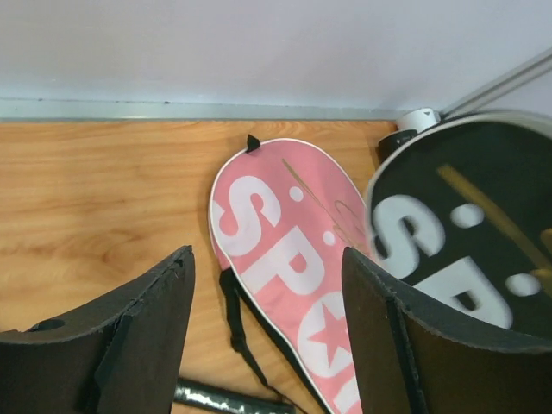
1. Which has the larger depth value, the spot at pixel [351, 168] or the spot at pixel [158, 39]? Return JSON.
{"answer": "spot at pixel [351, 168]"}
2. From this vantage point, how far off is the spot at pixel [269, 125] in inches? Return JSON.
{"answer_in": 21.4}
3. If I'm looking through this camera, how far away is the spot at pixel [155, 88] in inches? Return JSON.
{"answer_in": 17.1}
